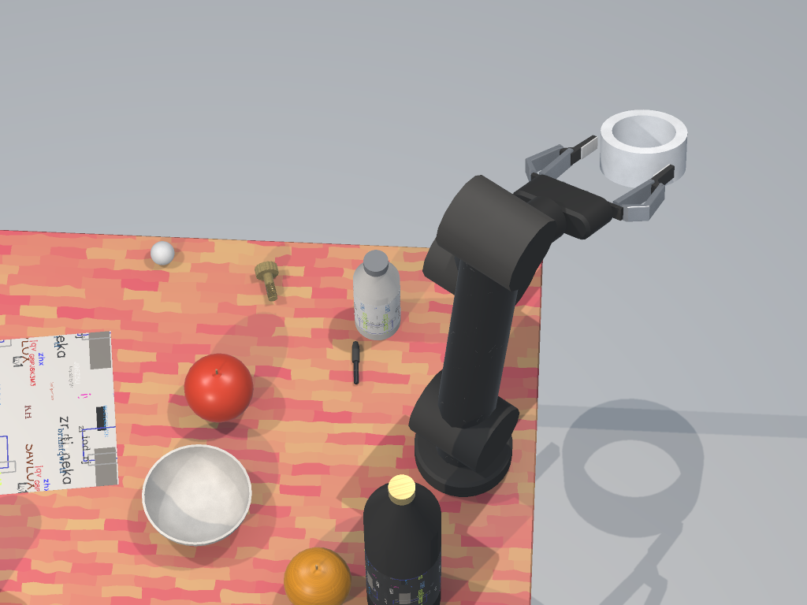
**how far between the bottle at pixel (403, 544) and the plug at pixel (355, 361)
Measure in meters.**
approx. 0.42 meters

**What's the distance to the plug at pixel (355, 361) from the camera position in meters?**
approx. 3.87 meters

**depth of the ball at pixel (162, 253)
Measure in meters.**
approx. 3.92 meters

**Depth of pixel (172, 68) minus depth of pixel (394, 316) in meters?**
approx. 0.94 meters

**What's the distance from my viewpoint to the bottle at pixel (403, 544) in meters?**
approx. 3.50 meters

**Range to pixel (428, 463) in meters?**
approx. 3.78 meters

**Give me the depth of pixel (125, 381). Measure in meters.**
approx. 3.87 meters

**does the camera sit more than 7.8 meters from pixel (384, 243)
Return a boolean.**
false

